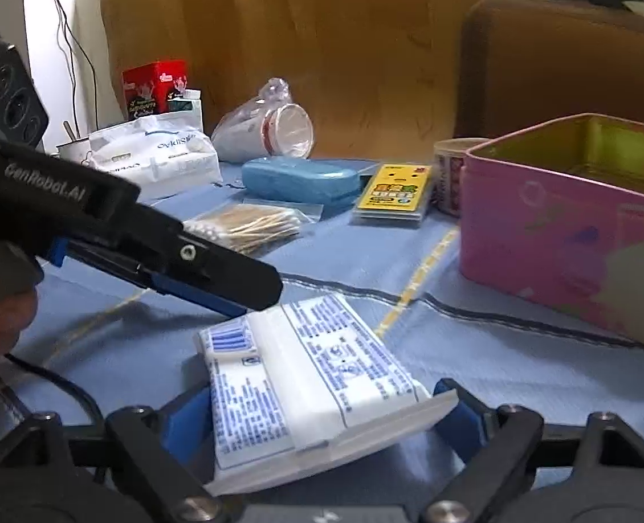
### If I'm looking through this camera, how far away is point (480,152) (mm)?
231 mm

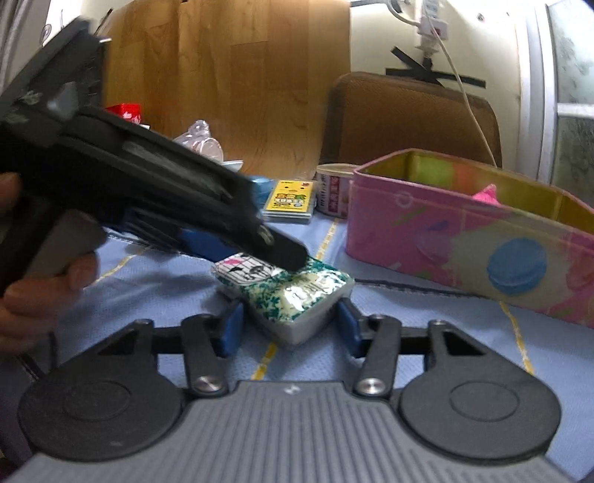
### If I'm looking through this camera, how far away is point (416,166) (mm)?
436 mm

